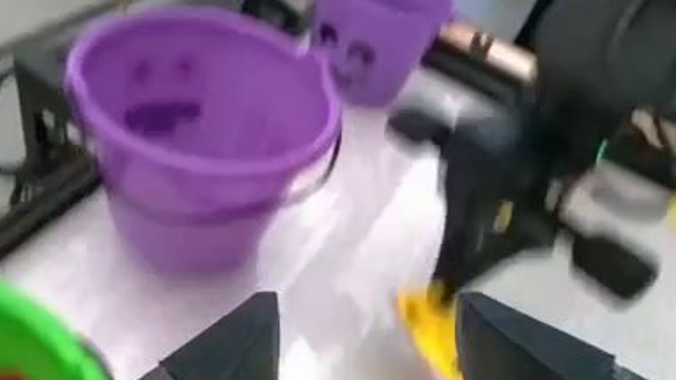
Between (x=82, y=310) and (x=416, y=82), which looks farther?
(x=416, y=82)

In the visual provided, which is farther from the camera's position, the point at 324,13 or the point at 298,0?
the point at 298,0

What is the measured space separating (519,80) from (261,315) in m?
0.740

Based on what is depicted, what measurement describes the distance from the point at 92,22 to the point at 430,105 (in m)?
1.737

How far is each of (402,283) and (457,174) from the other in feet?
0.498

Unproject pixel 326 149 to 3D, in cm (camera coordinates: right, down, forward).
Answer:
(-0.7, -2.4, 34.6)

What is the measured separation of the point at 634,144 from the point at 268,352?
743 mm

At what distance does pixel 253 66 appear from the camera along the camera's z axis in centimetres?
42.3

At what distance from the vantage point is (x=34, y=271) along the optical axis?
375 mm

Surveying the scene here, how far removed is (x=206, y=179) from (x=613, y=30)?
206mm

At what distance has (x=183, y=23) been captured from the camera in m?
0.402

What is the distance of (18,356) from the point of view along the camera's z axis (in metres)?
0.222

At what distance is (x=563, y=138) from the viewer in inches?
12.57

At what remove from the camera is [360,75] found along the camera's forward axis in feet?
1.965

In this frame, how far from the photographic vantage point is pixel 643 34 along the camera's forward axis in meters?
0.257

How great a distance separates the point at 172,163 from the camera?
296 mm

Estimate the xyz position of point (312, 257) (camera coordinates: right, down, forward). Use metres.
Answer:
(-0.021, 0.054, 0.459)

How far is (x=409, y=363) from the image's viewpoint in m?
0.411

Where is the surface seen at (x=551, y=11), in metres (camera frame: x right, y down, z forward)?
(0.098, -0.082, 0.274)

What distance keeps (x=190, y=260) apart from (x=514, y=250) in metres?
0.211

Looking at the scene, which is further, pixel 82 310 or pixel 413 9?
pixel 413 9

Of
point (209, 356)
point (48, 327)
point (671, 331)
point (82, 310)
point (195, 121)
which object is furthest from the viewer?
point (671, 331)

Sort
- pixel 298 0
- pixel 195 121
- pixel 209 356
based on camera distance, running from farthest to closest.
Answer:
pixel 298 0 > pixel 195 121 > pixel 209 356
